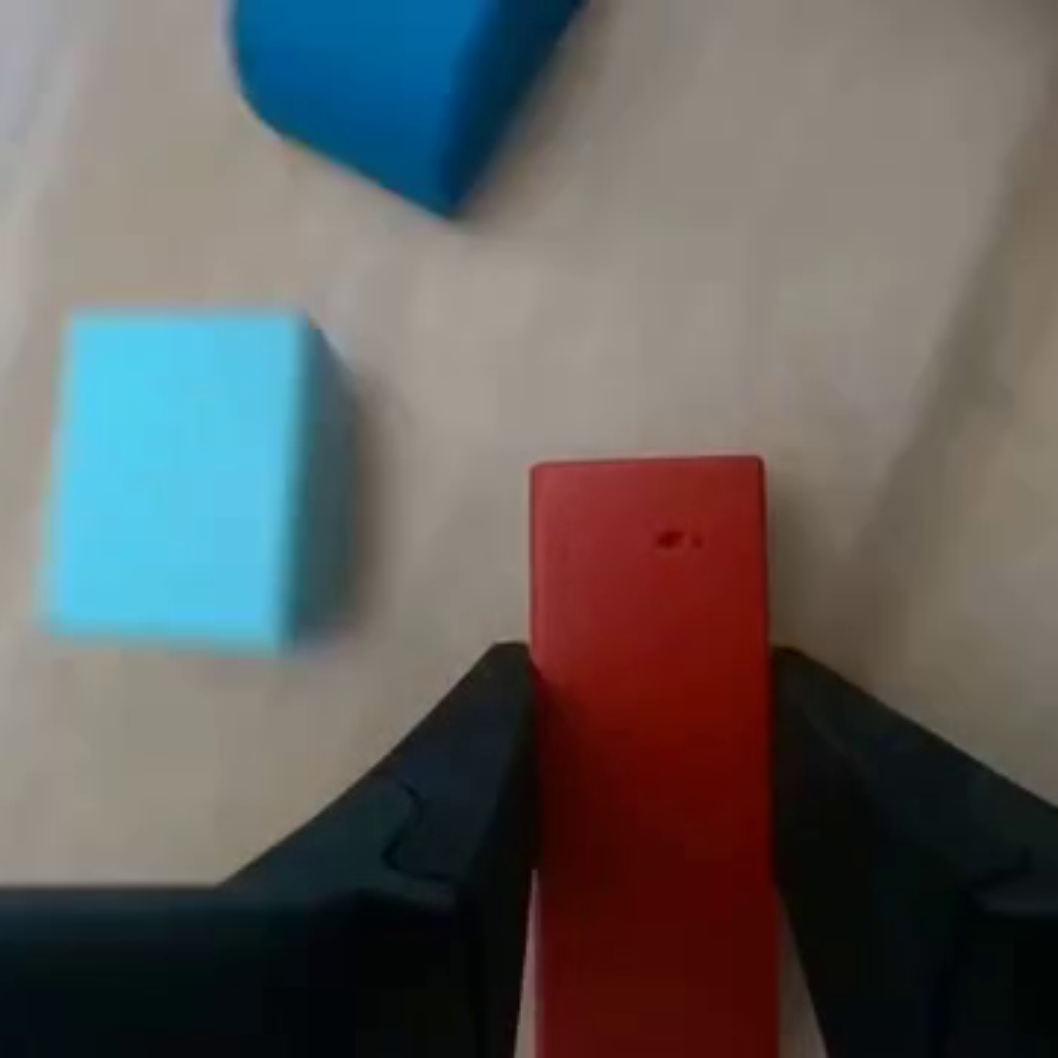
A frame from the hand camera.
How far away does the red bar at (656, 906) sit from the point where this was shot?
It's roughly 90 mm from the lens.
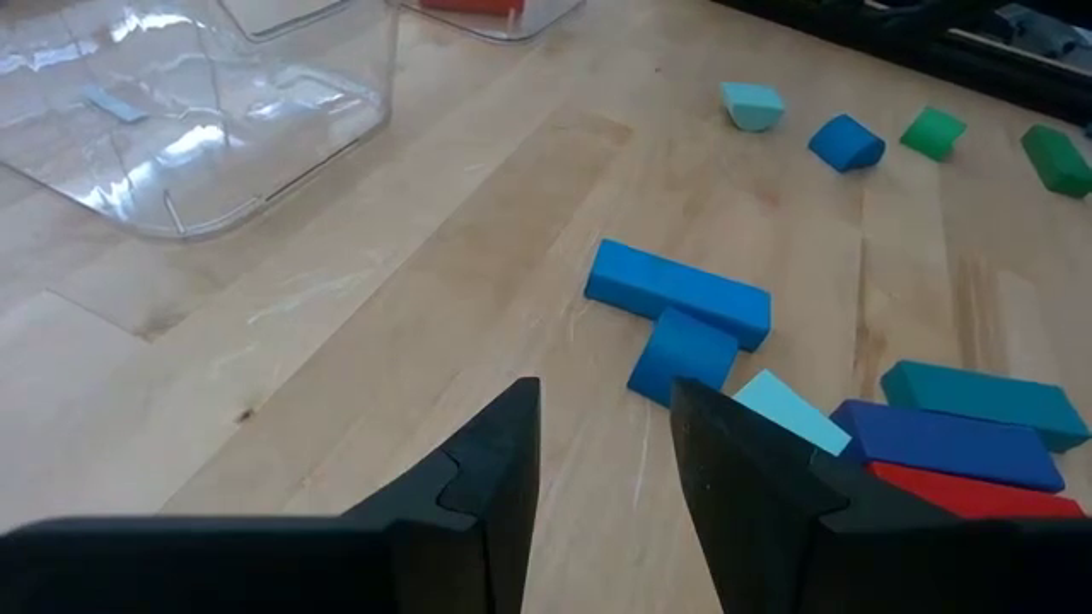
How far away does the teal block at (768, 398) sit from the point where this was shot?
It's roughly 190 mm from the lens.
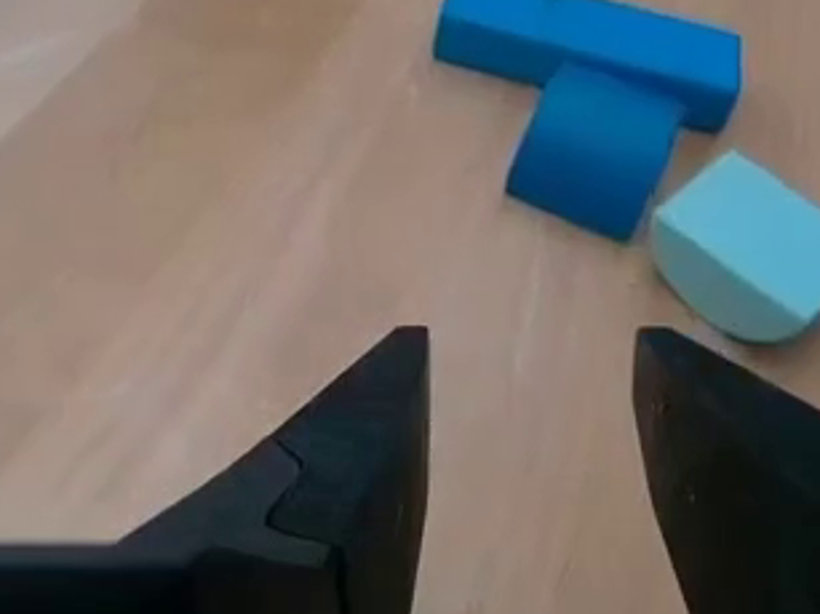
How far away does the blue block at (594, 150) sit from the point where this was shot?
It's roughly 183 mm from the lens.
